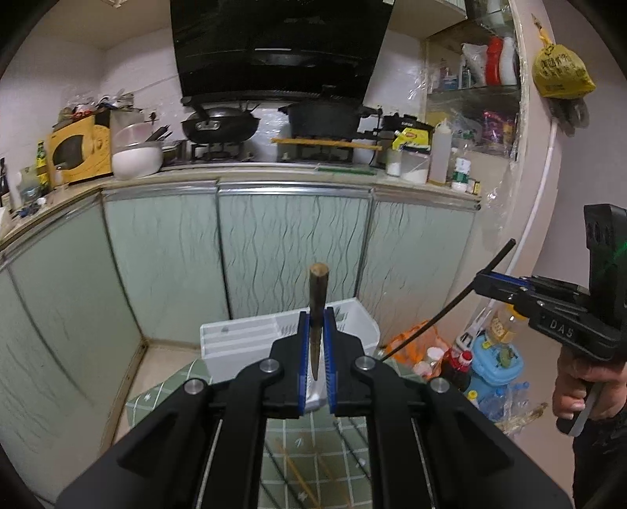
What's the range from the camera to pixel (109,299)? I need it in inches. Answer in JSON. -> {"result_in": 25.1}
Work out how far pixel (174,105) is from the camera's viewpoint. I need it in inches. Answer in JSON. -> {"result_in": 35.6}
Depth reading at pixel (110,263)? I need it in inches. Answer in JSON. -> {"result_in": 25.6}
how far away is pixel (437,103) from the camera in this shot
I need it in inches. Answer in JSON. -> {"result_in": 36.0}
